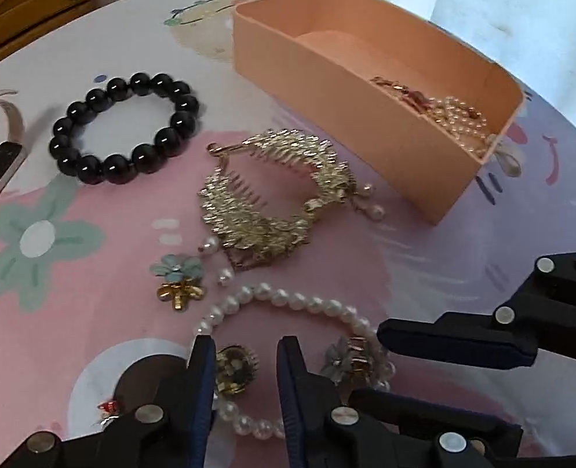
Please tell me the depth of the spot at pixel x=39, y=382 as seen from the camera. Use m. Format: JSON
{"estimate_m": 0.112}
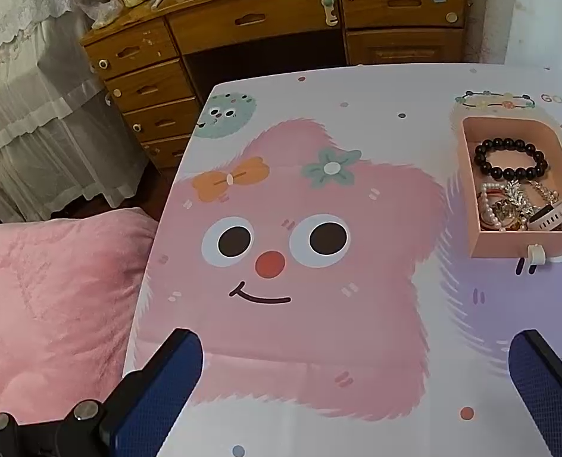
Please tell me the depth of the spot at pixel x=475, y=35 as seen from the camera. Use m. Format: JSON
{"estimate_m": 0.779}
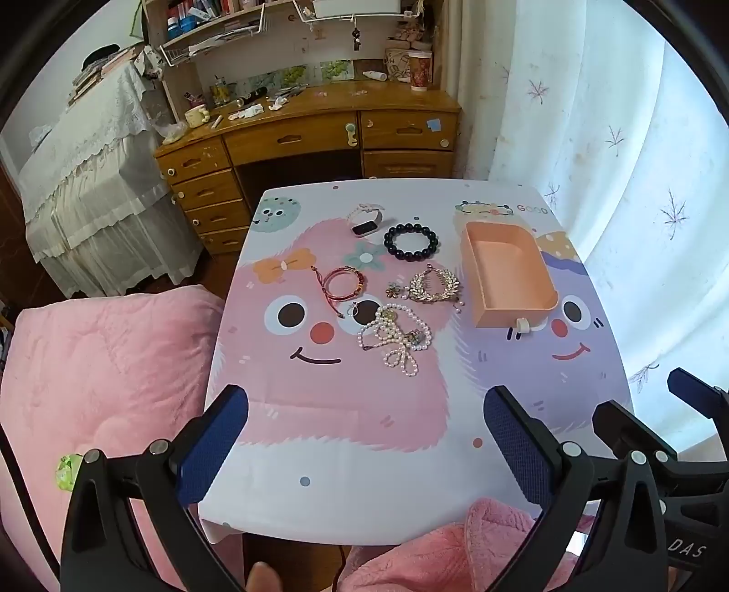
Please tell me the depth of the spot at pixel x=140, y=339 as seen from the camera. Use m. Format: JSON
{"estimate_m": 0.540}
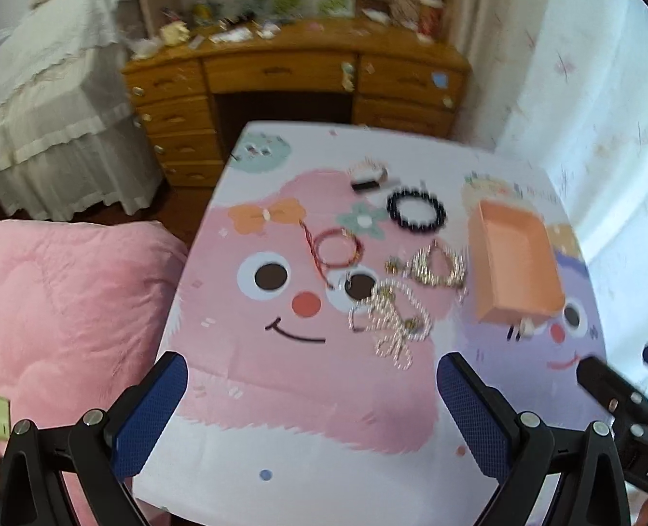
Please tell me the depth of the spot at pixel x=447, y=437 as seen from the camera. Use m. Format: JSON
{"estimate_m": 0.268}
